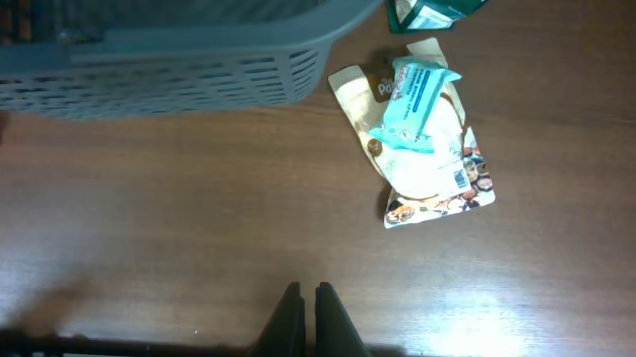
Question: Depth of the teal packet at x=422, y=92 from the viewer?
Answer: 375mm from the camera.

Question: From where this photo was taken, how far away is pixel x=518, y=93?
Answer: The camera is 441mm from pixel x=518, y=93.

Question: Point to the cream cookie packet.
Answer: x=436, y=179

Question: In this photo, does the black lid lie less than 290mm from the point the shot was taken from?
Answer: I don't see the black lid anywhere in the frame.

